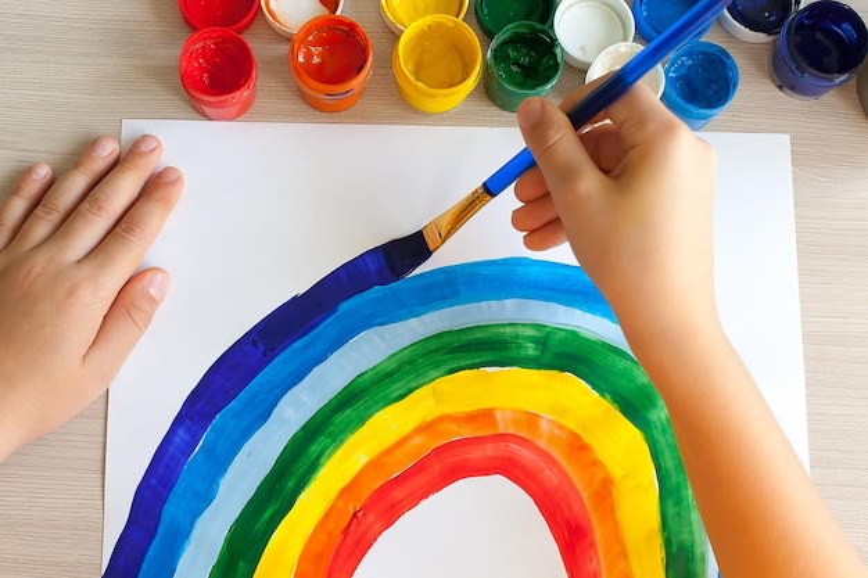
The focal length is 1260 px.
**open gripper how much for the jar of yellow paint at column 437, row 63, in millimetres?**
Approximately 38 mm

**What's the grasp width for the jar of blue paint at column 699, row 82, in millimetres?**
Approximately 36 mm

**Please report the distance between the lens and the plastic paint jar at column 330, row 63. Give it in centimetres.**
Approximately 53.8 cm

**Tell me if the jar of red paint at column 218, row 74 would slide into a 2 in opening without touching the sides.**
Yes

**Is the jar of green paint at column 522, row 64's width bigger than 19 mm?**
Yes

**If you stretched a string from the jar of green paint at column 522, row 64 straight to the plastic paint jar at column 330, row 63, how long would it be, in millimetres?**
Approximately 82 mm

